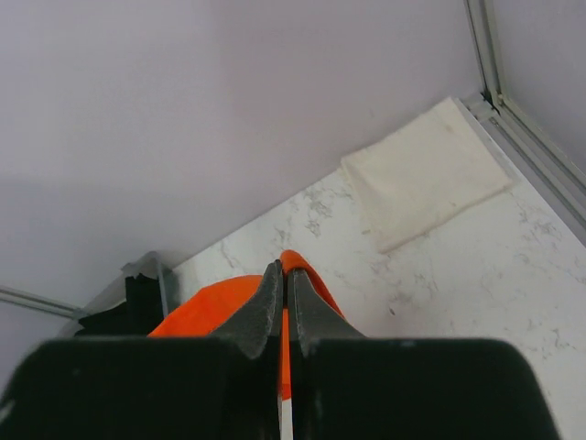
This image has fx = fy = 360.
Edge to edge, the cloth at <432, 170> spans 23.4 cm.
